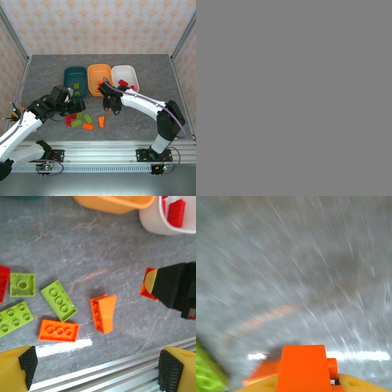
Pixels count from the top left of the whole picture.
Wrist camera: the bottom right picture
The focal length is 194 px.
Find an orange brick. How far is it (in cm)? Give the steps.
Pixel: (302, 381)
Edges: (276, 388), (331, 388)
Apparent size = 331 - 276 = 55 px
True size: about 1.9 cm
Distance from the camera = focal length * true size / apparent size = 194 * 1.9 / 55 = 6.7 cm
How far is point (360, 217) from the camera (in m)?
0.149
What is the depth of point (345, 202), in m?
0.148
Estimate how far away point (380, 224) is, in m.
0.148
